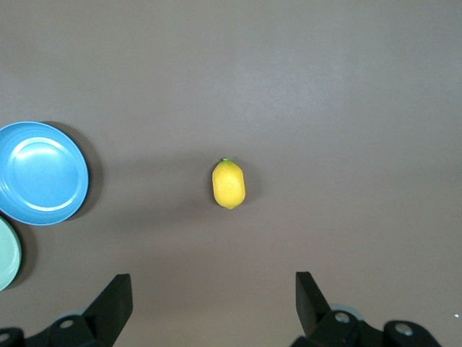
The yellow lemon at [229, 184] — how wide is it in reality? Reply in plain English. Close to 0.056 metres.
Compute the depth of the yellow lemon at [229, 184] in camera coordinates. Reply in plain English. The depth is 0.480 metres.
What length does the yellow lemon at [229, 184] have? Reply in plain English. Around 0.092 metres long.
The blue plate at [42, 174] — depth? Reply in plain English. That's 0.531 metres.
